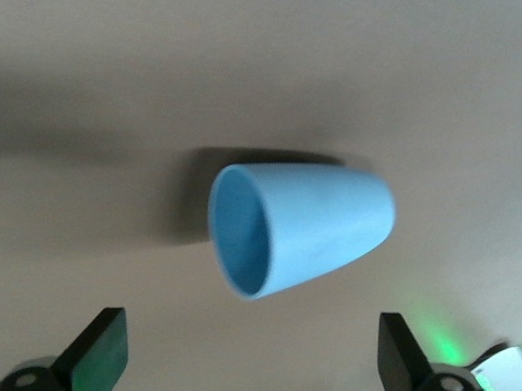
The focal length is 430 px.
Any idea how wide the light-blue cup near column 288, row 223 is? Roughly is fine. Use a full sentence.
The real-world width of the light-blue cup near column 288, row 223 is close to 7 cm.
depth of the light-blue cup near column 288, row 223
Roughly is fine. Use a full sentence.
The scene depth at the light-blue cup near column 288, row 223 is 22 cm.
Measure longest side of the light-blue cup near column 288, row 223. Roughly is fine. Use a full sentence.
The length of the light-blue cup near column 288, row 223 is about 12 cm.
